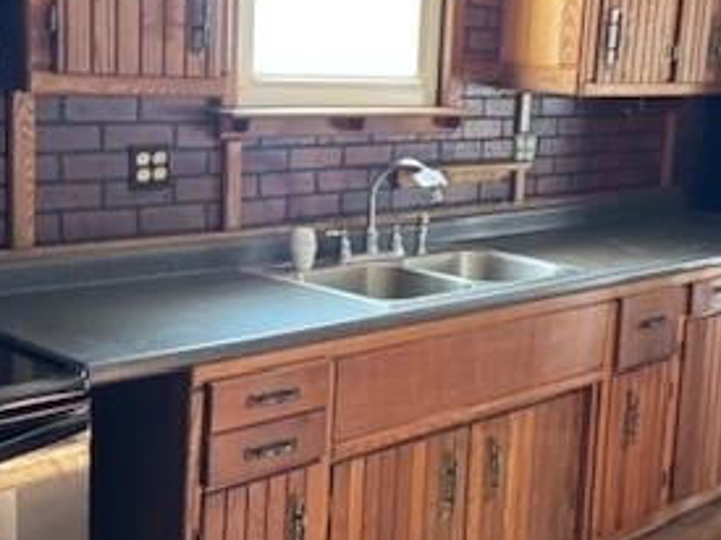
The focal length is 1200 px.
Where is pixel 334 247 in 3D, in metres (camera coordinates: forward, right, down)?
(3.21, -0.07, -0.06)

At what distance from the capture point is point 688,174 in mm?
4496

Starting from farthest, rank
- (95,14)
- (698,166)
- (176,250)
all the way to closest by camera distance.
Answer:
(698,166) > (176,250) > (95,14)

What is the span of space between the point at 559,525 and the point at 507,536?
0.82ft

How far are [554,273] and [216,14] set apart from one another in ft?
3.86

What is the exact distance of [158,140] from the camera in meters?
2.80

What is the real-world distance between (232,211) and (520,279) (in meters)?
0.82

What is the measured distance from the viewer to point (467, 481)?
2.94 meters

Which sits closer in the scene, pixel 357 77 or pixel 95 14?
pixel 95 14

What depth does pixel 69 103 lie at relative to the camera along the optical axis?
2.63m

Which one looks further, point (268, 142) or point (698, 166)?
point (698, 166)

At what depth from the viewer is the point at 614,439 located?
3.36 metres

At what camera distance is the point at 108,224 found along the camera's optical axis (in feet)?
8.99

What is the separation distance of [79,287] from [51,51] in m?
0.57

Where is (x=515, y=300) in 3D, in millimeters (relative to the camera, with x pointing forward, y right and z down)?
(2904, 377, 73)

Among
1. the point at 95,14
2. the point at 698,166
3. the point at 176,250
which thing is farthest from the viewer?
the point at 698,166

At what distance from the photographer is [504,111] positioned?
12.2 ft

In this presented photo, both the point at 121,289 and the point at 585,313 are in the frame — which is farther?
the point at 585,313

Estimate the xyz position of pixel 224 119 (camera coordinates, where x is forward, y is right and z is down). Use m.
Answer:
(2.89, -0.33, -0.36)

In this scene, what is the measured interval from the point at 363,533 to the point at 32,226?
0.99m

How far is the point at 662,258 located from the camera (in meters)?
3.48

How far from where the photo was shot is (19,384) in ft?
6.48

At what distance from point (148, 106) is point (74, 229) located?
0.33m
